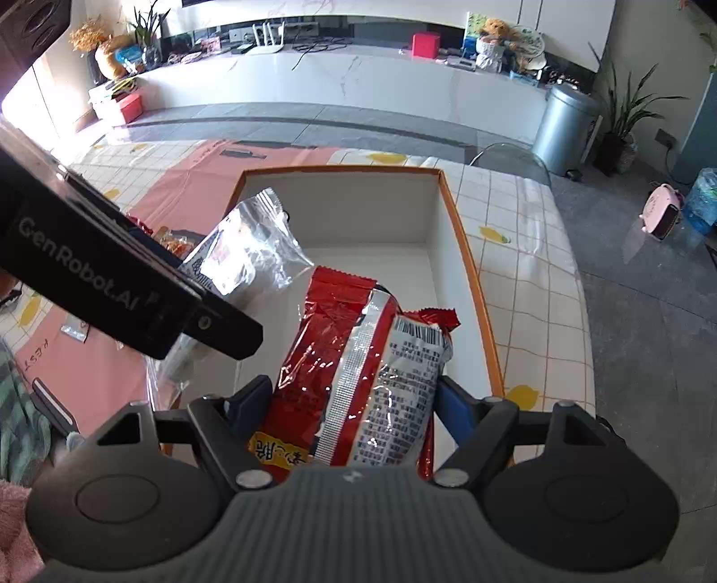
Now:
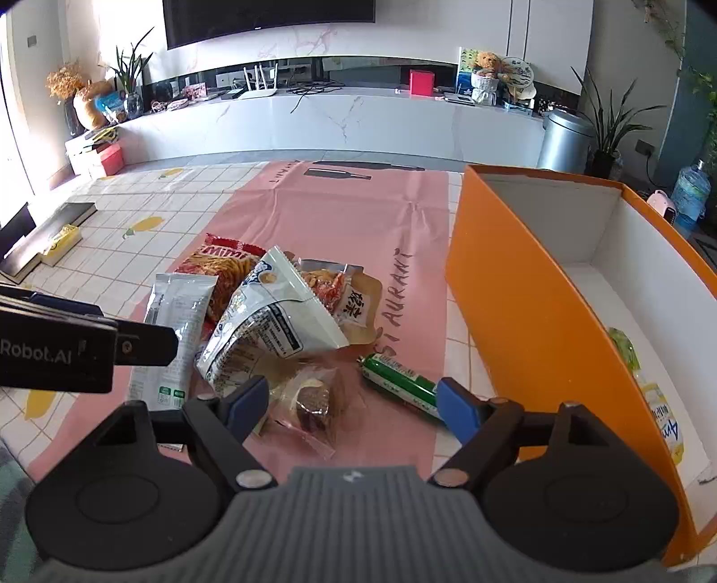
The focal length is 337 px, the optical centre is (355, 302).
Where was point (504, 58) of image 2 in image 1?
[514, 25]
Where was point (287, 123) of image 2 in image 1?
[289, 79]
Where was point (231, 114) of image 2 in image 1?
[239, 68]
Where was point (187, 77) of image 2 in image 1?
[203, 31]
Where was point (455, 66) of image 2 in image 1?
[463, 30]
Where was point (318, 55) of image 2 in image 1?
[325, 14]
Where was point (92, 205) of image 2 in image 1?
[81, 175]
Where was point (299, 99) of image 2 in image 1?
[300, 57]
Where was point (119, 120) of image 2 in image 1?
[138, 71]
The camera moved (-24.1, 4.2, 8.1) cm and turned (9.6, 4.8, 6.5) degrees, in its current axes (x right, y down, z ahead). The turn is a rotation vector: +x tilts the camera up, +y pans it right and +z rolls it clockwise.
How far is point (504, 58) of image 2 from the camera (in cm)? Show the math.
Same point in image 1: (514, 25)
Lens distortion: too large to triangulate
Depth ≈ 126.1 cm
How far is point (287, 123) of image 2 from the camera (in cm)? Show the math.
Same point in image 1: (289, 79)
Lens distortion: too large to triangulate
Depth ≈ 149.5 cm
